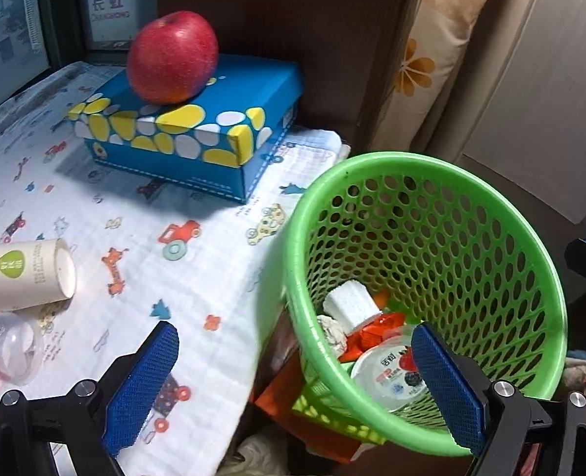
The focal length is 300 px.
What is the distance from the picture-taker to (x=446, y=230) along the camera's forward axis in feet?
1.062

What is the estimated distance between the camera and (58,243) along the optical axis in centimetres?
19.7

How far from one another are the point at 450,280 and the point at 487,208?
116 millimetres

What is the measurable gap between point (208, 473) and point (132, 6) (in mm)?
1061

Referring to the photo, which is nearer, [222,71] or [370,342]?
[222,71]

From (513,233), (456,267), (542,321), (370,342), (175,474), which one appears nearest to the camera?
(175,474)

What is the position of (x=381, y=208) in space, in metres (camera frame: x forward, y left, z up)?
(0.316, -0.095, 0.032)

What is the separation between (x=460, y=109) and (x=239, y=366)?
67.7 centimetres

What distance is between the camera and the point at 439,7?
38.9 cm

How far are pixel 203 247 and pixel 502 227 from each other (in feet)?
0.996

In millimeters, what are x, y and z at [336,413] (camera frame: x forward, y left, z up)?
(341, -56, -227)

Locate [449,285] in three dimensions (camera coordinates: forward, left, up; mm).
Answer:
(351, -203, -61)

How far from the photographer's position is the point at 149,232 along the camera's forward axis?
26.2 centimetres

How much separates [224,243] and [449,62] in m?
0.567

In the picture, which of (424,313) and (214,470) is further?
(424,313)

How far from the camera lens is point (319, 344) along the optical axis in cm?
16.3

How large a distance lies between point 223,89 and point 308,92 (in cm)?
11.8

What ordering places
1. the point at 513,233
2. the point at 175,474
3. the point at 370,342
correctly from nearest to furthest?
1. the point at 175,474
2. the point at 513,233
3. the point at 370,342

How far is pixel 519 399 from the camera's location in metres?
0.058

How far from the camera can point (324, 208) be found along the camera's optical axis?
24.8 centimetres

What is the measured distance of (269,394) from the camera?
1.416 ft

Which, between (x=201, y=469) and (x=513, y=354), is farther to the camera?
(x=513, y=354)

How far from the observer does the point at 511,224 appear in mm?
258
